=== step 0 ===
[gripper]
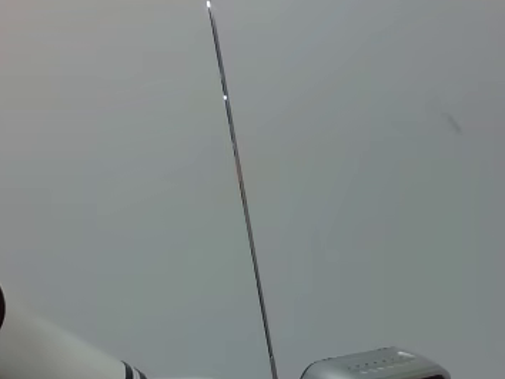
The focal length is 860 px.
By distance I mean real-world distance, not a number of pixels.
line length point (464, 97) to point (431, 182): 0.10 meters
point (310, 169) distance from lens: 0.91 meters
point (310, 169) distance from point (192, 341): 0.22 meters
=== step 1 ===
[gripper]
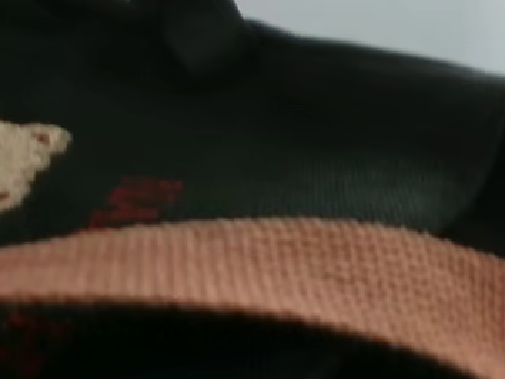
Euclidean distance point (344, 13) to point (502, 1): 0.14 meters
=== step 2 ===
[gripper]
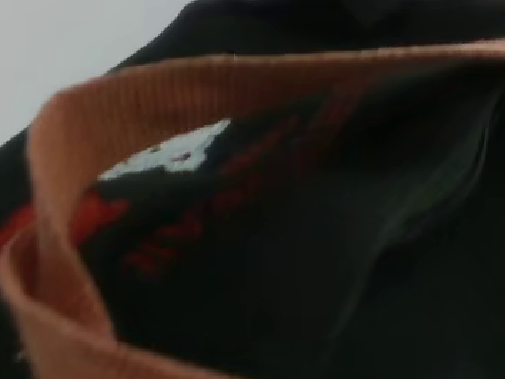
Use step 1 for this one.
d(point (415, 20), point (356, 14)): 0.06 meters
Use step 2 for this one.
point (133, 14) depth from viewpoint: 0.86 meters
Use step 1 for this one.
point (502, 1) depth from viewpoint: 0.75 meters
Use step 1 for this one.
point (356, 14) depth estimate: 0.79 meters
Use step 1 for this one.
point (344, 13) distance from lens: 0.79 meters
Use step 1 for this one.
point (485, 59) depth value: 0.72 meters
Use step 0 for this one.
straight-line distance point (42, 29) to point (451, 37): 0.43 meters
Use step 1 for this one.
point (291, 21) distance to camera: 0.80 meters
